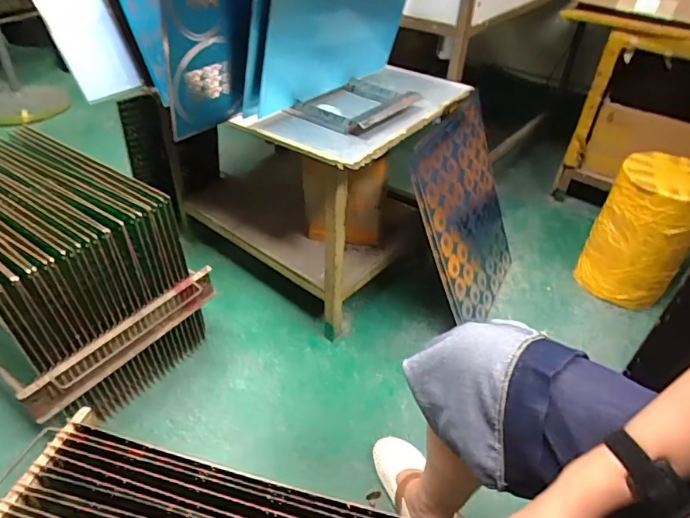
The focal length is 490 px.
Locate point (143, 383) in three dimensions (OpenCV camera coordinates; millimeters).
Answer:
(-429, 265, 1031)

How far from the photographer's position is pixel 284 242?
1178 mm

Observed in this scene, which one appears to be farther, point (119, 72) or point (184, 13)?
point (119, 72)

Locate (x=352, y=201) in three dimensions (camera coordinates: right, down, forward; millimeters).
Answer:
(16, -123, 1054)

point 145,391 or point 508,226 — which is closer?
point 145,391

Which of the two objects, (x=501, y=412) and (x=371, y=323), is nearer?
(x=501, y=412)

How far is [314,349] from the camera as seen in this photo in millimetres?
1138

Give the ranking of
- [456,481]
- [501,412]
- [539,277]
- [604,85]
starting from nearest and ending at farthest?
[501,412] → [456,481] → [539,277] → [604,85]

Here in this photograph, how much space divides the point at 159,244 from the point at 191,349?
0.309 metres

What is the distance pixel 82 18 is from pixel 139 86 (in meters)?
0.139

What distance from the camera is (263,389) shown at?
103.4cm

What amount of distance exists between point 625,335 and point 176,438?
1.045 metres

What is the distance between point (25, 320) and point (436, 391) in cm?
63.1

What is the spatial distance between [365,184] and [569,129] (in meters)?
1.201

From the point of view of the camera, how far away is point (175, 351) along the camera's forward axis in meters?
1.090

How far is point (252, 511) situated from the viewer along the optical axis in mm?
623

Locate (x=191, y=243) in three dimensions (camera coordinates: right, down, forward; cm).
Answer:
(-43.4, -4.4, 139.0)

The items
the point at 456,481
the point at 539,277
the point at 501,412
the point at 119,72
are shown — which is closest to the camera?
the point at 501,412

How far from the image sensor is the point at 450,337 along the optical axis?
1.907 feet

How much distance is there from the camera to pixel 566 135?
184.8 cm

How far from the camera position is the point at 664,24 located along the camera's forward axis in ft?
4.542

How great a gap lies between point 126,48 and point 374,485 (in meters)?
0.960

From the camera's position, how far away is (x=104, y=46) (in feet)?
3.010
